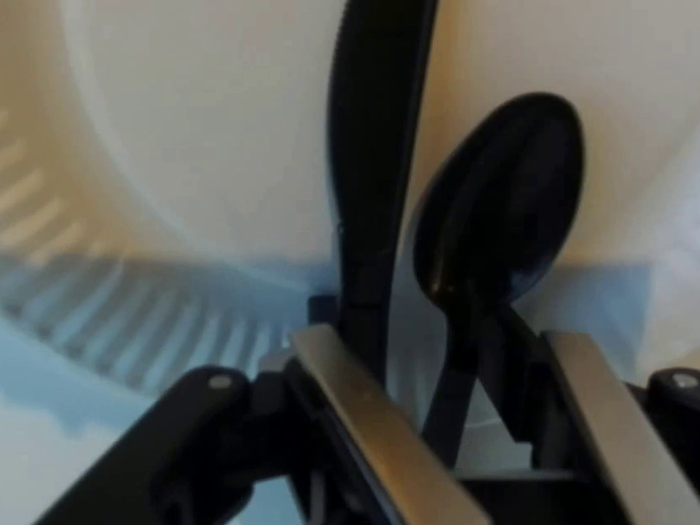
Along the camera's viewing axis, pixel (381, 227) is 15cm out.
Along the camera's viewing axis, pixel (699, 509) is 8cm out.
Along the camera's viewing axis, pixel (640, 100) is 17cm out.
Along the camera's viewing axis, pixel (481, 64) is 15cm out.
Along the camera's viewing axis, pixel (491, 163) is 15cm out.
Along the camera's viewing axis, pixel (120, 101) is 14cm out.
Pixel (601, 234) lies at roughly 17cm from the camera.
